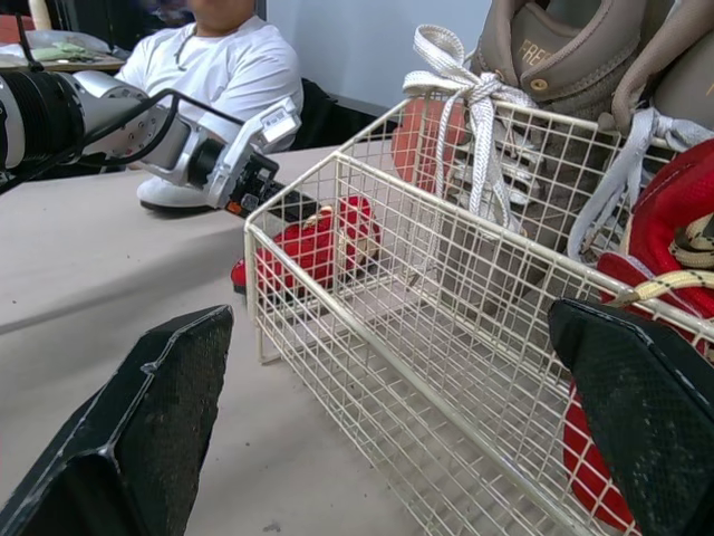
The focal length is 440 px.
What's the distance to the point at (560, 300) from the camera position? (Unit: m)
Answer:
0.095
What is the direct line distance between the point at (163, 269) and the point at (370, 243)? (Unit: m)
Answer:
0.196
Which is the far one, the point at (198, 450) or the point at (32, 405)?
Answer:
point at (32, 405)
Out of the point at (242, 439) and the point at (163, 269), which one is the farther away?
Answer:
point at (163, 269)
farther from camera: the point at (370, 243) or the point at (489, 174)?
Answer:
point at (370, 243)
